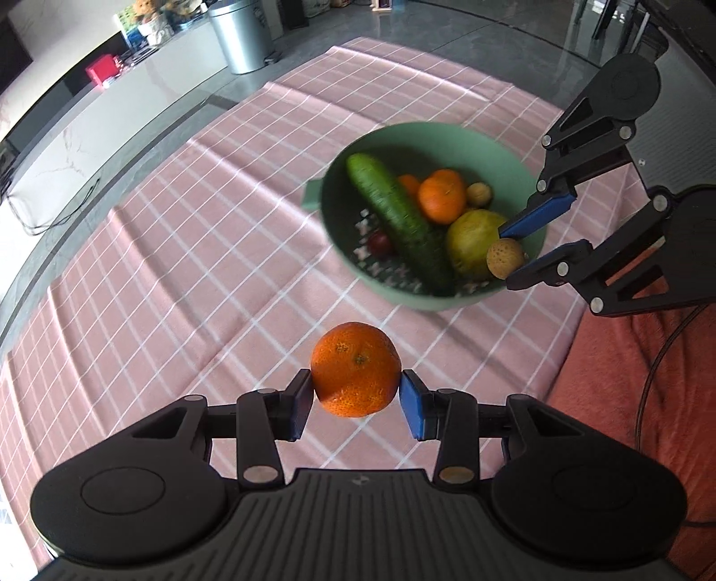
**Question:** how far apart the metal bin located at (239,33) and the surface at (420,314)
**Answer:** Somewhere around 153.3 centimeters.

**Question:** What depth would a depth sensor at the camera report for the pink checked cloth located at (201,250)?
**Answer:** Roughly 35.8 centimeters from the viewpoint.

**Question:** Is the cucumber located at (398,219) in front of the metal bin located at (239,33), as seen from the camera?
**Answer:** Yes.

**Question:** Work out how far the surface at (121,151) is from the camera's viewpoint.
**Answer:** It's 115.3 centimeters away.

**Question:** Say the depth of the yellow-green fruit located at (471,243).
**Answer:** I'd estimate 26.8 centimeters.

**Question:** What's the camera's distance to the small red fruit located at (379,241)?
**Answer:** The small red fruit located at (379,241) sits about 31.2 centimeters away.

